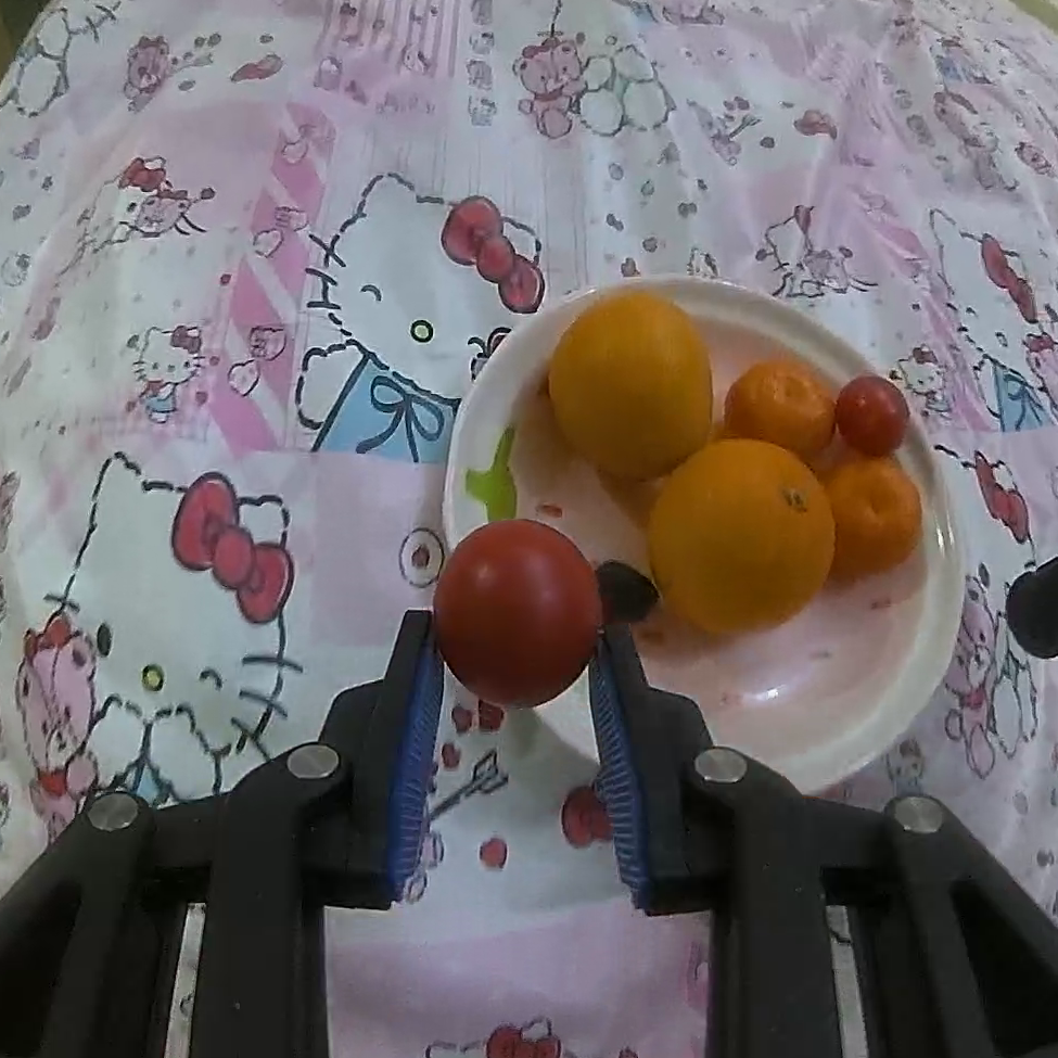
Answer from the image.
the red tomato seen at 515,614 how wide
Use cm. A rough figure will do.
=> 3 cm
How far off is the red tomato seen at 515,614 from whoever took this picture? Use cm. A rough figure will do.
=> 10 cm
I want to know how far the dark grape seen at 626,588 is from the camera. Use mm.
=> 207 mm
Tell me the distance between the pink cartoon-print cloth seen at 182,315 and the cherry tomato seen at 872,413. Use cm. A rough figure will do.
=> 25 cm
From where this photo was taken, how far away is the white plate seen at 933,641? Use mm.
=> 203 mm
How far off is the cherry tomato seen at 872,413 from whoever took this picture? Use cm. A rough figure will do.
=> 22 cm
